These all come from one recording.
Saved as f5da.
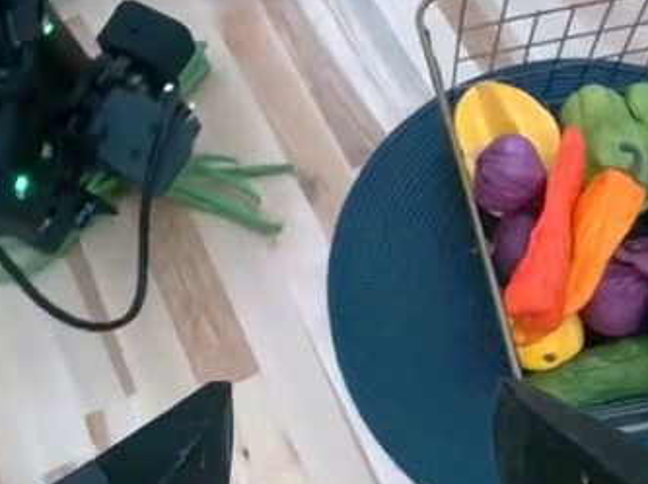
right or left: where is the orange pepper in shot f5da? Right
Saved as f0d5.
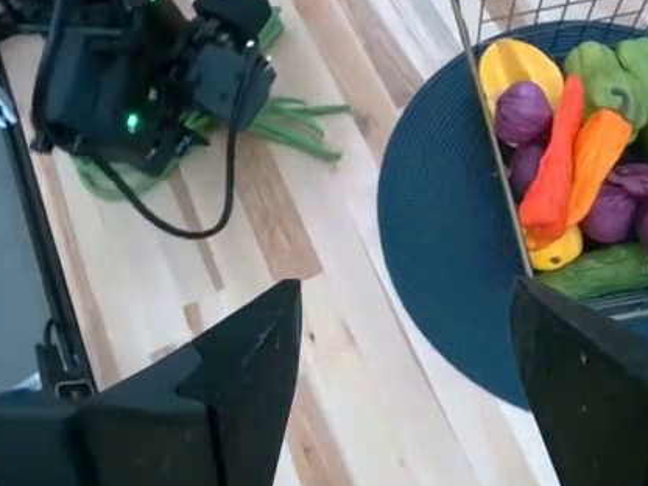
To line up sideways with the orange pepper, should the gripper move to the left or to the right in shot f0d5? Right
